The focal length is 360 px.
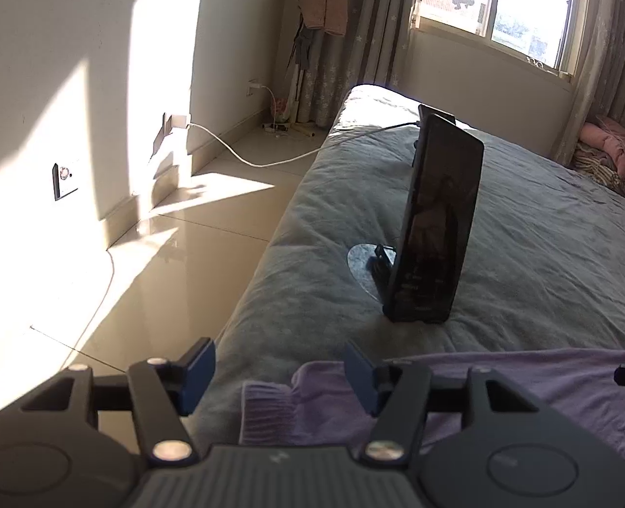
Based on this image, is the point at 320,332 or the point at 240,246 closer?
the point at 320,332

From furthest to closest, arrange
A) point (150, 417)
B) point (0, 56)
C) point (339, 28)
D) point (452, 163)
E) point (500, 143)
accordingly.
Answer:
point (339, 28) → point (500, 143) → point (0, 56) → point (452, 163) → point (150, 417)

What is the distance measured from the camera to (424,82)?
84.84 inches

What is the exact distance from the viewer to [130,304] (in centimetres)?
80.0

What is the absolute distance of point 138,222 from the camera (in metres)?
1.09

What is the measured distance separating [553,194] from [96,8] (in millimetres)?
1216

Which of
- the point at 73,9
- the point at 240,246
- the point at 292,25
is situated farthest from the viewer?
the point at 292,25

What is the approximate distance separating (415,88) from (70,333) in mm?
2337

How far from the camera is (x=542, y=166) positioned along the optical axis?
1.12 metres

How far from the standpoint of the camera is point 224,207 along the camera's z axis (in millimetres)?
1266

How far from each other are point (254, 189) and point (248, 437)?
132.8 centimetres

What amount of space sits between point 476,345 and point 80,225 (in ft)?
2.98

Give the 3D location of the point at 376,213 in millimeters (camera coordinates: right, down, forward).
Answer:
(74, -46, 417)

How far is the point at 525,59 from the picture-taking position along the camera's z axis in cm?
196.1

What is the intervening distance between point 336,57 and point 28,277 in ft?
6.89

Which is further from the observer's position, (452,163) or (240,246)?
(240,246)

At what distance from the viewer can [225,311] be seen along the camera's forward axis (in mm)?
867

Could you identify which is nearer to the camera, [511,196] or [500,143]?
[511,196]

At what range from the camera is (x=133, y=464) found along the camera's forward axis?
0.169 feet

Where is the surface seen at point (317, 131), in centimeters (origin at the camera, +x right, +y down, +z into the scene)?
(3.9, -78.0, 222.7)

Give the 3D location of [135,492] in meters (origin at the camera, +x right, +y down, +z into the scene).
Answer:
(-0.028, 0.040, 0.045)

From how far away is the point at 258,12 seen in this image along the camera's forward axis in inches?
63.53

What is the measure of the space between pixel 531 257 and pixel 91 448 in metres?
0.52
